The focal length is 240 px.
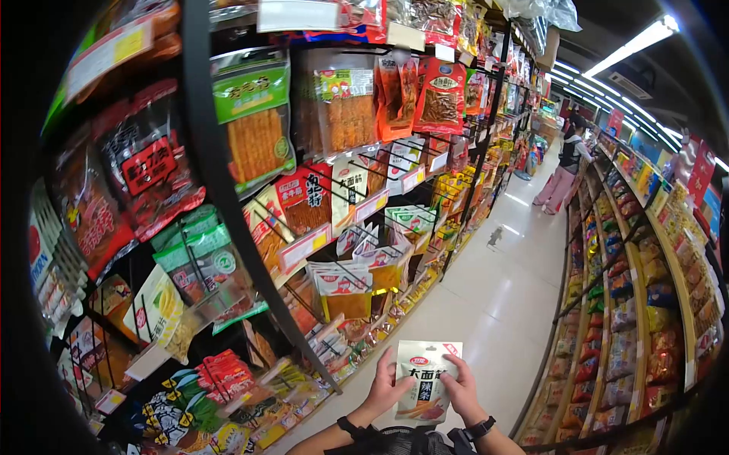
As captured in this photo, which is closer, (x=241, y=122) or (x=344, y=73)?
(x=241, y=122)

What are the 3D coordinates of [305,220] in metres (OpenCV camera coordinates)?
(-0.227, -0.026, 0.656)

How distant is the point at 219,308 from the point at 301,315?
328mm

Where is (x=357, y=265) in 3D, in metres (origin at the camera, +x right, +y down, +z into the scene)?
(-0.088, 0.126, 0.798)

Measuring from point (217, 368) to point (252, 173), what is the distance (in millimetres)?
519

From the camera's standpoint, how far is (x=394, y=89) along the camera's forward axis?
516 millimetres

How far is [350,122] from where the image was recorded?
1.528 ft

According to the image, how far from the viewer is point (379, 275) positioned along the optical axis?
0.924 metres

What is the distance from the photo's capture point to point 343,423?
1.174 ft

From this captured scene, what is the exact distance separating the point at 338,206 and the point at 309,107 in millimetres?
318

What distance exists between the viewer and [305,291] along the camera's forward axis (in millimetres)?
716

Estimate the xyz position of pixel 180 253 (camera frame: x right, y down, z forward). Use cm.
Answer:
(-42.9, 5.2, 35.4)

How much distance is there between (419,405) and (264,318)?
59.3 centimetres

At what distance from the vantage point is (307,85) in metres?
0.405

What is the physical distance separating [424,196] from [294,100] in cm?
122.6

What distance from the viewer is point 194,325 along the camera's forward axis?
0.390 metres

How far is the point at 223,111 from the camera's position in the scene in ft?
0.898

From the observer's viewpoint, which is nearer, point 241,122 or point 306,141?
point 241,122

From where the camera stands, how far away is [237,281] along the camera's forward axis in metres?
0.459

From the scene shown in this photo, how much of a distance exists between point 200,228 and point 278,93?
13.36 inches

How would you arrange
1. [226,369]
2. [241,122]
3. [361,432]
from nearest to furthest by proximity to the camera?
1. [241,122]
2. [361,432]
3. [226,369]

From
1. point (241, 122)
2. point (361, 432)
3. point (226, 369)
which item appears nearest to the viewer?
point (241, 122)
